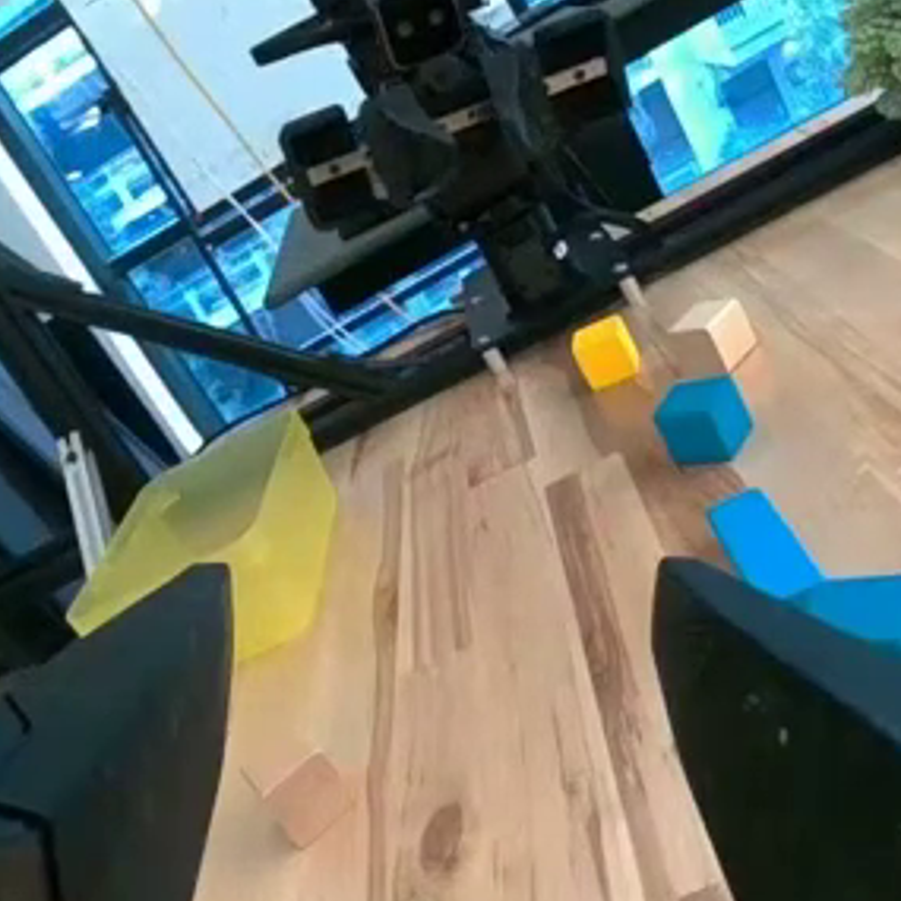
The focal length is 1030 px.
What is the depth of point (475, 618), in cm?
47.3
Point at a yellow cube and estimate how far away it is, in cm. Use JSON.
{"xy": [602, 343], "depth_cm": 61.1}
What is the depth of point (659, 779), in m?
0.33
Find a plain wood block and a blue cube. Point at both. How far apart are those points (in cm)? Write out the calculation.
Plain wood block: pixel (712, 343), depth ≈ 54.5 cm
Blue cube: pixel (700, 418), depth ≈ 46.9 cm
Difference across the image ≈ 5.2 cm
Depth difference = 54.5 - 46.9 = 7.6 cm
Distance = √(difference across the image² + depth difference²) = √(5.2² + 7.6²) = 9.2 cm
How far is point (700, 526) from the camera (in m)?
0.44
